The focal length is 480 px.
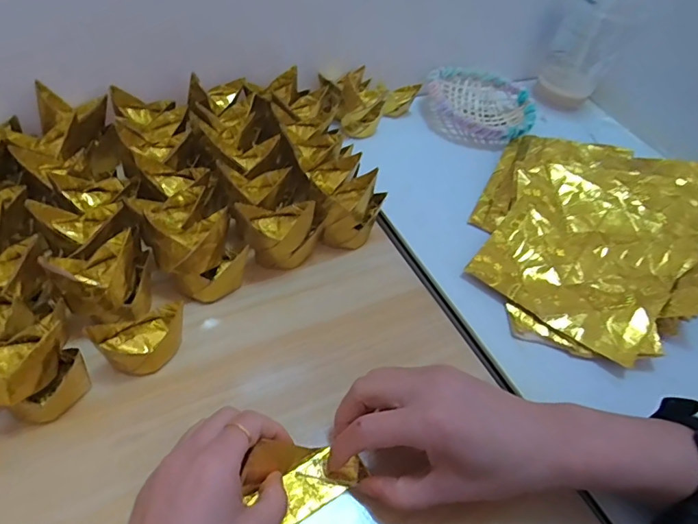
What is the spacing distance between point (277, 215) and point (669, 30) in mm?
420

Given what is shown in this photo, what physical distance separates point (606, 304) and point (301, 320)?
0.789 ft

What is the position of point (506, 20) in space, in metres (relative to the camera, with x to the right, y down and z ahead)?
(0.204, -0.314, 0.641)

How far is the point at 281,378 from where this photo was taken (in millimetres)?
341

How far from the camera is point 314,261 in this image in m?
0.410

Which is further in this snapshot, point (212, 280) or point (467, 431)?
point (212, 280)

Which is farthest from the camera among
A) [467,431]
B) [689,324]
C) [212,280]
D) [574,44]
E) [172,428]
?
[574,44]

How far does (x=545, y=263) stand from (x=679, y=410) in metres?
0.148

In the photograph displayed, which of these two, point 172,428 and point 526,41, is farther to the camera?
point 526,41

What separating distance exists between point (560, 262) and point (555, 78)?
0.349 m

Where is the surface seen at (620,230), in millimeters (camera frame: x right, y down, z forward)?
(233, -27, 431)

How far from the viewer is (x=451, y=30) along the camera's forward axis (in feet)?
2.308

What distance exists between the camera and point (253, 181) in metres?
0.393

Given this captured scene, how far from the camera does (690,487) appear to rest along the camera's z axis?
26.8cm

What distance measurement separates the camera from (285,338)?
360mm

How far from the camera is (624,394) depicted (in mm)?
366

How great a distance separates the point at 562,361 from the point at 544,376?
2.4 centimetres

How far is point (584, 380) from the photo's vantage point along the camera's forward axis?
1.201 feet

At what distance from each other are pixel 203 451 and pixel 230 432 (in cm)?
1.7

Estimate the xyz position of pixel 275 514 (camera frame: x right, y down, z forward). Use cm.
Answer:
(-3.9, 13.1, 24.8)

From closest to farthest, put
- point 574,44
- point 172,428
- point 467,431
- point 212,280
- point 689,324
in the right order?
point 467,431, point 172,428, point 212,280, point 689,324, point 574,44

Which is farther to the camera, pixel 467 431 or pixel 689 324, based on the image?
pixel 689 324

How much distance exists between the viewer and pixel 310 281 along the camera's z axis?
394mm
